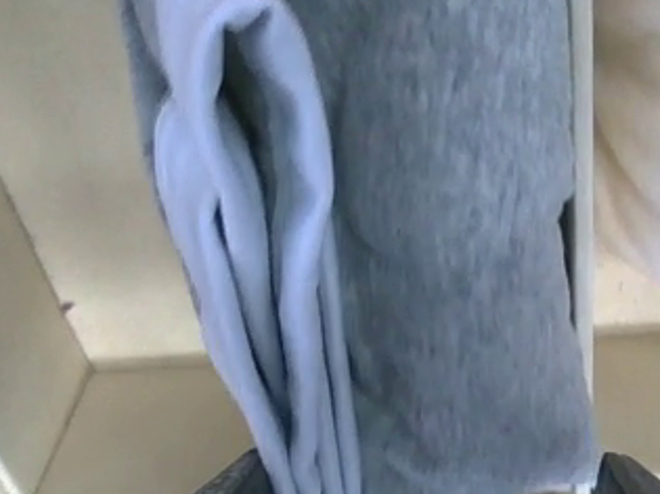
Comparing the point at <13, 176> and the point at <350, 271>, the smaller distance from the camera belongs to the point at <350, 271>.
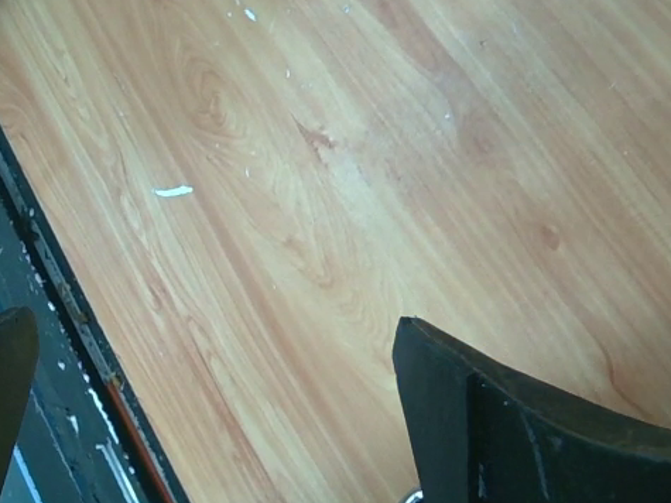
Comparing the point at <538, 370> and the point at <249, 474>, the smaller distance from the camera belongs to the point at <538, 370>.
